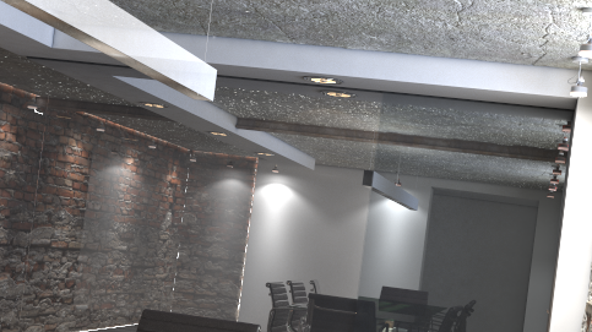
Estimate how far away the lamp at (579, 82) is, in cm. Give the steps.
Opposite edges: (584, 58), (576, 98)
Physical size ≈ 18.5 cm
Apparent size = sqrt((584 - 576)^2 + (98 - 58)^2) = 41 px
Focal length ≈ 1090 px
Depth = focal length * physical size / apparent size = 1090 * 18.5 / 41 = 491.8 cm
